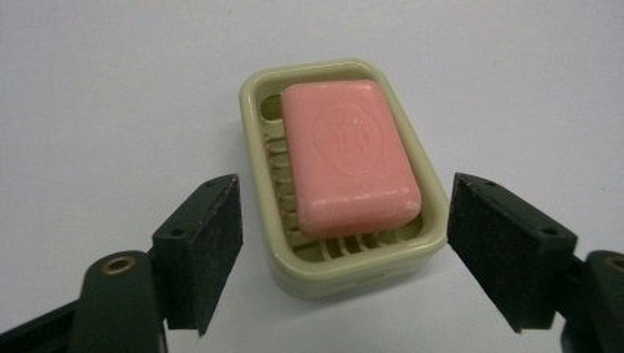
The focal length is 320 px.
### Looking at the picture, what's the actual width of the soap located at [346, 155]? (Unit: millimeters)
Around 51 millimeters

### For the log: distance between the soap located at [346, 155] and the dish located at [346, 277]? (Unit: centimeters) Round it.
Around 5 centimeters

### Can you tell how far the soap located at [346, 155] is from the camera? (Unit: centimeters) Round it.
Around 14 centimeters

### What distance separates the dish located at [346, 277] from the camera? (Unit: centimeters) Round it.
Around 13 centimeters

